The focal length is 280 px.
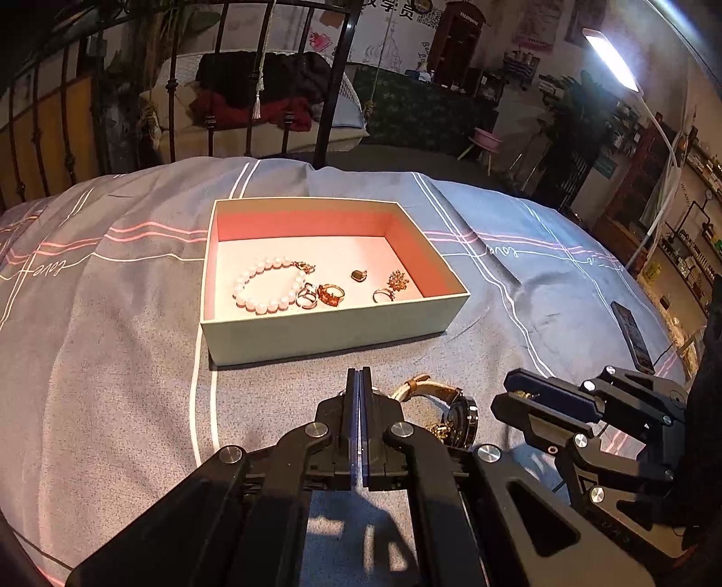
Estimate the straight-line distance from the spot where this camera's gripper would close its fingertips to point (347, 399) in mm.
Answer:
34

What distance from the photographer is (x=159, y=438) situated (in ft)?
0.391

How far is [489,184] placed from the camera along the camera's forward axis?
2290mm

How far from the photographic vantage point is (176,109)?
2.802 feet

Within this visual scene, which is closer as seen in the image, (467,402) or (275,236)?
(467,402)

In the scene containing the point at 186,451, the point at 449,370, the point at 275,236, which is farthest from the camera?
the point at 275,236

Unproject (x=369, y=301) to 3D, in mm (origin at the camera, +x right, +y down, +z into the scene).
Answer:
(8, -3, 251)

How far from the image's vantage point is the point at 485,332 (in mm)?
247

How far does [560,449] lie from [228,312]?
23.2cm

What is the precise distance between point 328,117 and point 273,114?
574 millimetres

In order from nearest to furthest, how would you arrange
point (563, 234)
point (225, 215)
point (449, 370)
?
1. point (449, 370)
2. point (225, 215)
3. point (563, 234)

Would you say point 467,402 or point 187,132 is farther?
point 187,132

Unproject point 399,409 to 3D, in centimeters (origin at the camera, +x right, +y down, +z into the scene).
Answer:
(1.4, 3.8, 9.4)

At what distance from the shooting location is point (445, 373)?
0.691 feet

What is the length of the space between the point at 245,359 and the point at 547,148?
310.3 cm

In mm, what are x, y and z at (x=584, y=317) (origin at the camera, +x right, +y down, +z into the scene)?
(333, 19, 315)

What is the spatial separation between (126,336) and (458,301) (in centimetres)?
26.2

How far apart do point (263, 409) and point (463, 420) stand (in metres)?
0.126

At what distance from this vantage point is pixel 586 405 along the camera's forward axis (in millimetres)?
97

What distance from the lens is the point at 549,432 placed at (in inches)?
3.58

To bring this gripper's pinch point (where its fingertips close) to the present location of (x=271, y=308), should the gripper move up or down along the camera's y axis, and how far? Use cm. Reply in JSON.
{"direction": "up", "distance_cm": 3.2}

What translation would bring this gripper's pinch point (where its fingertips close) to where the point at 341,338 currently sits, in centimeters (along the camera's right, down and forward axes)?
(-1.3, -1.1, 6.3)

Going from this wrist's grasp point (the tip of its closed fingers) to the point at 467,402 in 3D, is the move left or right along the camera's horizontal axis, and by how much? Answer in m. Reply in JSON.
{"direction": "right", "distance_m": 0.068}

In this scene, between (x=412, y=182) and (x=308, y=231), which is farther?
(x=412, y=182)

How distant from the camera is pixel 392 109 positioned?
1.982m

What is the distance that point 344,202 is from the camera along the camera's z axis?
0.278 meters

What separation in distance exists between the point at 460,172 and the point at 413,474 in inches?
107.50
